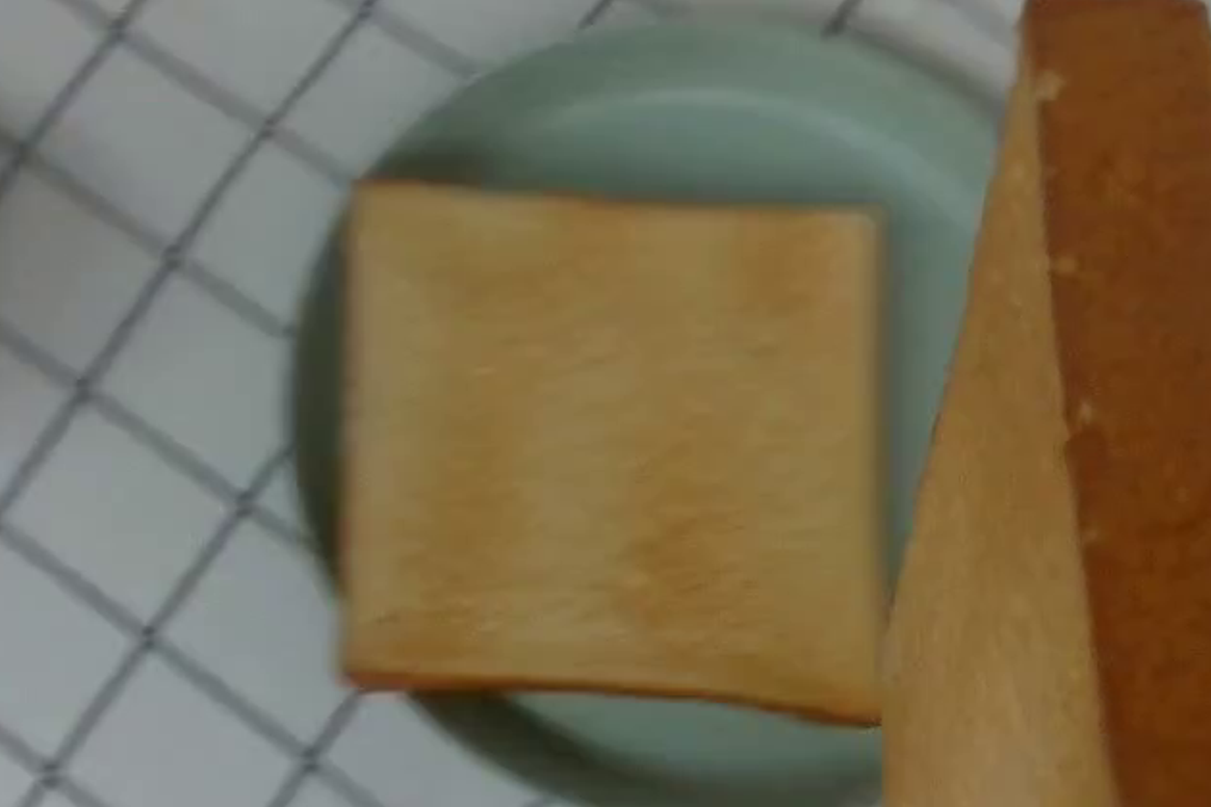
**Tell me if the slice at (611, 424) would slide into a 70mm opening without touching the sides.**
No.

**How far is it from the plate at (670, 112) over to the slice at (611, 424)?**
Approximately 85mm.

